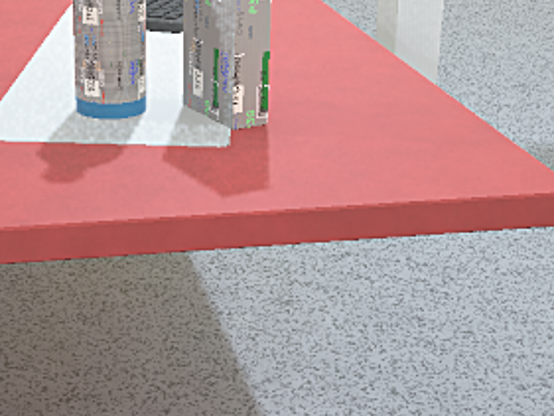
Question: Checking: how far is the bottle seen at [109, 12] from my camera right now? Roughly is fine.
Answer: 106 centimeters

Question: Checking: how far is pixel [336, 140] from my camera right now? Roughly is fine.
Answer: 106 centimeters

Question: Checking: how far is the box seen at [227, 18] from my camera right now? Roughly is fine.
Answer: 105 centimeters

Question: Checking: how far is pixel [174, 60] from my camera right now? Roughly is fine.
Answer: 130 centimeters

Question: Checking: how far is pixel [233, 46] from my camera right now? Roughly is fine.
Answer: 105 centimeters

Question: Checking: how far is pixel [170, 62] from my camera right now? Roughly is fine.
Answer: 129 centimeters

